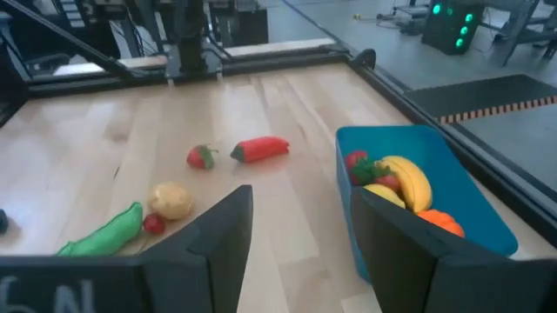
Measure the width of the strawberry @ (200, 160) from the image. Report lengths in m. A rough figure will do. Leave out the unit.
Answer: 0.03
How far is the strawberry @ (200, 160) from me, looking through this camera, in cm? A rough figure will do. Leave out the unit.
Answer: 40
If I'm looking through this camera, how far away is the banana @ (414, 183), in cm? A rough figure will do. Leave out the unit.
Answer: 33
